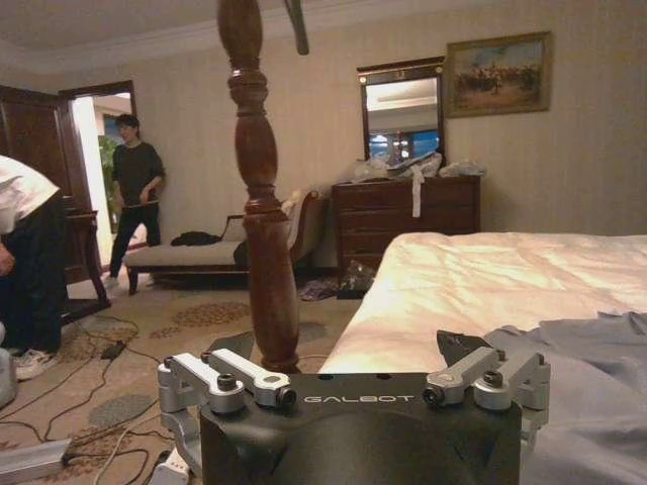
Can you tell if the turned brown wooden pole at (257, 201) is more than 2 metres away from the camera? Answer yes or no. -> no
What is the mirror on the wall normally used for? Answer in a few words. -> Seeing your reflection
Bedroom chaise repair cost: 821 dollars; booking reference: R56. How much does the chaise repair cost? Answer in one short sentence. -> The chaise repair costs 821 dollars.
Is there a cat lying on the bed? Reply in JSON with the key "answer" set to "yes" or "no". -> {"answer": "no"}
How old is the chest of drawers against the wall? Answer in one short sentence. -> I can't tell its age from the photo.
